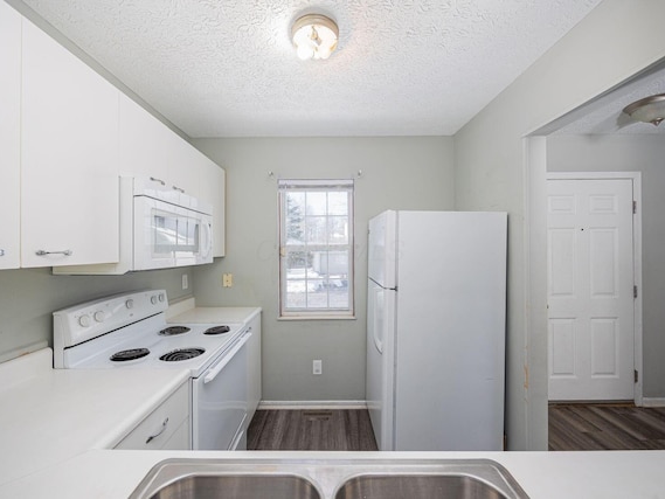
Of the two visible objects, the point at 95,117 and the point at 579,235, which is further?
the point at 579,235

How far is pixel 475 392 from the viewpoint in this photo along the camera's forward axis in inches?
75.7

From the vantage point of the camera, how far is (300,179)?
9.23 feet

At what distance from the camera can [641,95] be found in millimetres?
2096

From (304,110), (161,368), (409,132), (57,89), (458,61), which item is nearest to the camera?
(57,89)

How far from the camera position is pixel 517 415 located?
184 cm

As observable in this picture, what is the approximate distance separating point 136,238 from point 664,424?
3965 mm

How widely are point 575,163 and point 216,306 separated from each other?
3.50 meters

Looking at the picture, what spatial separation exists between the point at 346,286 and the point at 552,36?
217cm

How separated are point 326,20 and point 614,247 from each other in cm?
307

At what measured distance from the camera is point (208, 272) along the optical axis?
2.79 metres

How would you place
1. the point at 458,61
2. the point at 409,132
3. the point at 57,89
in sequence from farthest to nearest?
the point at 409,132, the point at 458,61, the point at 57,89

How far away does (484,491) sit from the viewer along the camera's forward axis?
696 mm

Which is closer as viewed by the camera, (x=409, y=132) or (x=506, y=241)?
(x=506, y=241)

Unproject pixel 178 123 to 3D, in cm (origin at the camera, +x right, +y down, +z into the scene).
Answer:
(-127, -104, 251)

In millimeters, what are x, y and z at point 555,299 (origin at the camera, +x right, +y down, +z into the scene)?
(2009, 453, 2776)

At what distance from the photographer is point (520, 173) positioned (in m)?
1.82

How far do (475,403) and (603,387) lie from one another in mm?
1762

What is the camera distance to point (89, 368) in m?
1.39

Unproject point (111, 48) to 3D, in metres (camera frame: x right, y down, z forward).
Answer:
(-1.14, -1.03, 1.56)

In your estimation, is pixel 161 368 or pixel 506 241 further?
pixel 506 241

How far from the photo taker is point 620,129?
2.66 meters

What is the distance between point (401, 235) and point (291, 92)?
1.19 metres
